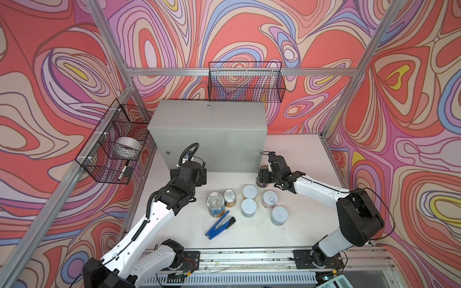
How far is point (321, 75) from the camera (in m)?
0.98
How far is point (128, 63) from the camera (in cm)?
89.8
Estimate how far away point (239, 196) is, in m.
0.94
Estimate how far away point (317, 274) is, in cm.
72.0
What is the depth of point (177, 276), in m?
0.71
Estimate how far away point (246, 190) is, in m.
0.90
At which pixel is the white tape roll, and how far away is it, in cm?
(124, 147), 70.3 cm
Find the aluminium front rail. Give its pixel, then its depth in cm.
(221, 268), 73.4 cm
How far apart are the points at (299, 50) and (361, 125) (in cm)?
50.6
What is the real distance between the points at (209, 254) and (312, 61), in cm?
107.5
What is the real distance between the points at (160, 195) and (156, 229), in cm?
9.3
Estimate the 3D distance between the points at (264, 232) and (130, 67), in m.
1.06
